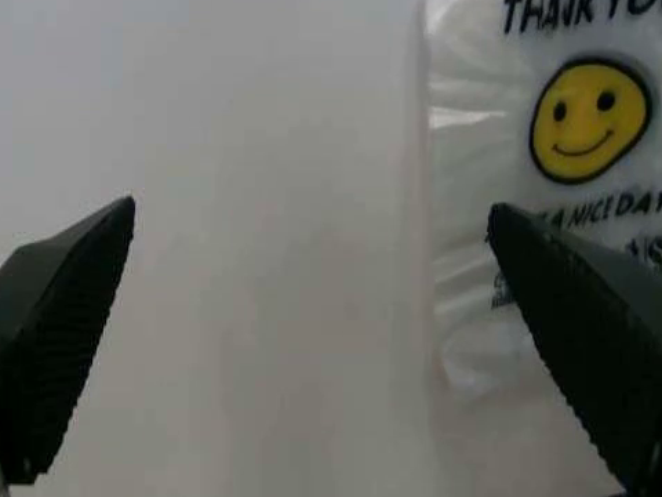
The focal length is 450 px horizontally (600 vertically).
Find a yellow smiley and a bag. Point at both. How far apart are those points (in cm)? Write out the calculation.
Yellow smiley: pixel (590, 119), depth ≈ 42.4 cm
Bag: pixel (573, 50), depth ≈ 41.2 cm
Offset across the image ≈ 5.3 cm
Depth offset = 42.4 − 41.2 = 1.2 cm
Straight-line distance = √(offset across the image² + depth offset²) = √(5.3² + 1.2²) = 5.4 cm
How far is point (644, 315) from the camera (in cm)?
7.9
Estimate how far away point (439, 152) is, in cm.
40.6
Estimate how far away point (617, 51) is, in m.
0.416
